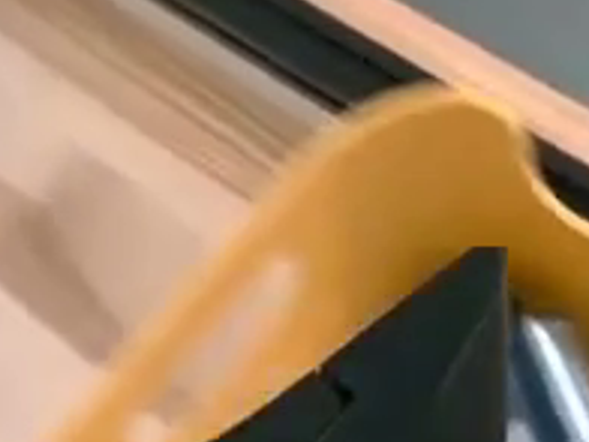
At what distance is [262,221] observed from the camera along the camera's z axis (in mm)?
201

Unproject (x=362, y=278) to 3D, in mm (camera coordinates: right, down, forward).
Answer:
(16, 13, 232)

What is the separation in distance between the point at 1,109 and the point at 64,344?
8.5 centimetres

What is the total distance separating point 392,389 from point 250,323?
14.4 centimetres

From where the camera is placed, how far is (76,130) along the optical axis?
0.324 metres

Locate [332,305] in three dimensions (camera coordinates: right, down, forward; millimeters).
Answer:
(9, 19, 231)

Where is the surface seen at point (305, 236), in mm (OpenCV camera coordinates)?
(3, 3, 211)

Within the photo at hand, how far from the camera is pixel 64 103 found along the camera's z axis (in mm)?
331

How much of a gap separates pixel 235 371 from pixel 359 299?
0.112 feet

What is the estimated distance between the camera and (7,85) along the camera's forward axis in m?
0.339

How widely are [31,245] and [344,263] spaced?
0.119 metres

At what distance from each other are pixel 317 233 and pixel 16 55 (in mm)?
170

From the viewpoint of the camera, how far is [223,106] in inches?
12.39

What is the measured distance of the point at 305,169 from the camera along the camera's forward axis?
20.1cm

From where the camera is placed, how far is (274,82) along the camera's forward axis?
0.314m

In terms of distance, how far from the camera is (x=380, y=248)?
22.8 centimetres

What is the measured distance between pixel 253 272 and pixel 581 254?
0.072m

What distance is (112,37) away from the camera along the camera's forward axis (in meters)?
0.338
